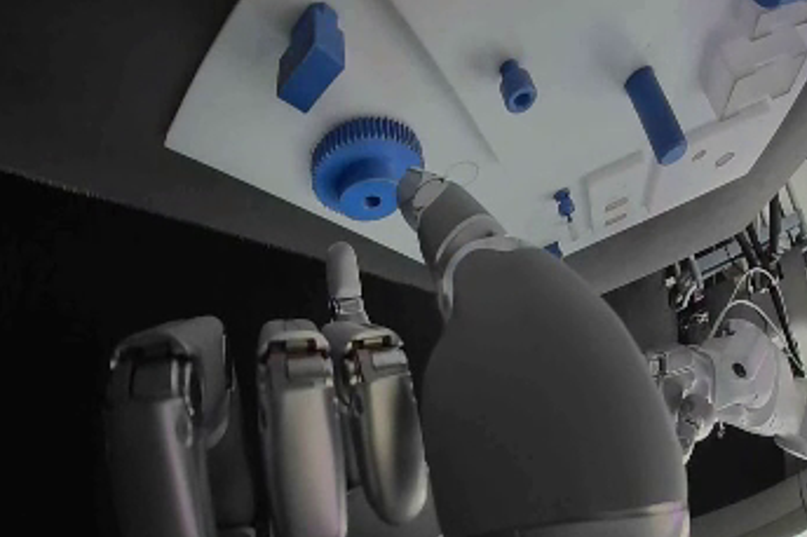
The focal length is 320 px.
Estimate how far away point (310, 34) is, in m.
0.078
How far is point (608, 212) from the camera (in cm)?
26.9
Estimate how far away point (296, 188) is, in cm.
16.3
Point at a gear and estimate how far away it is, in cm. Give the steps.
Pixel: (362, 167)
Edges: (335, 212), (388, 121)
Size in pixels = sqrt((388 - 335)**2 + (212 - 121)**2) = 105 px
Actual size ~ 4.5 cm
Depth = focal length * actual size / size in pixels = 320 * 4.5 / 105 = 13.7 cm
